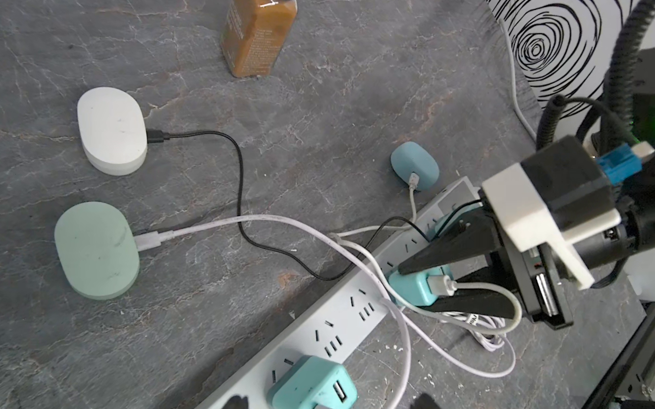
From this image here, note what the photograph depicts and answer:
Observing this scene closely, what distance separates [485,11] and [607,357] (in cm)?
62.2

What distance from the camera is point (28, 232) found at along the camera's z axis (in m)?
0.215

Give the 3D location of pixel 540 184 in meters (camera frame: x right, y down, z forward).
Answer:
(0.105, -0.009, 0.164)

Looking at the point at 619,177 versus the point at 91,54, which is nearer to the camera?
the point at 619,177

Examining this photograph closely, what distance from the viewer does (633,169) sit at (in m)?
0.157

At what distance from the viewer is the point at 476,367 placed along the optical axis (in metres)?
0.354

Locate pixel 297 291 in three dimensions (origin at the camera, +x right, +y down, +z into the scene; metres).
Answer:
(-0.026, 0.072, 0.288)

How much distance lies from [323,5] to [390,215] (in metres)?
0.275

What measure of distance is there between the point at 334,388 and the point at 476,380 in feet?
0.744

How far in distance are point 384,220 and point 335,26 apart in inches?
9.80

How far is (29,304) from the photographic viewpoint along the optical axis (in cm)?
20.3

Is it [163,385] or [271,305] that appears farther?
[271,305]

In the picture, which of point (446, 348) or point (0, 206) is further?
point (446, 348)

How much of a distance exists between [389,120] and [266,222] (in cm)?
22.0

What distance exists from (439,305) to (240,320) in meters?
0.160

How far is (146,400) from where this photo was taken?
213 mm

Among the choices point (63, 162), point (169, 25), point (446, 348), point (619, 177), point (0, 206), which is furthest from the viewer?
point (446, 348)

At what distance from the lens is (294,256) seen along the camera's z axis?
297 millimetres

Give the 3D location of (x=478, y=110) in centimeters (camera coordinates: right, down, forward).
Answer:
(24.5, -14.2, 54.4)

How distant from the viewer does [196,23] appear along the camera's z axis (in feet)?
1.105

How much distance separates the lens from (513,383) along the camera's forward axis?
1.222ft

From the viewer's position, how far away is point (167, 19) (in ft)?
1.057

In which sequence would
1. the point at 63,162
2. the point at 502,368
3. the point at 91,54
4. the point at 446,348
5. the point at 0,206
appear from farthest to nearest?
the point at 502,368
the point at 446,348
the point at 91,54
the point at 63,162
the point at 0,206
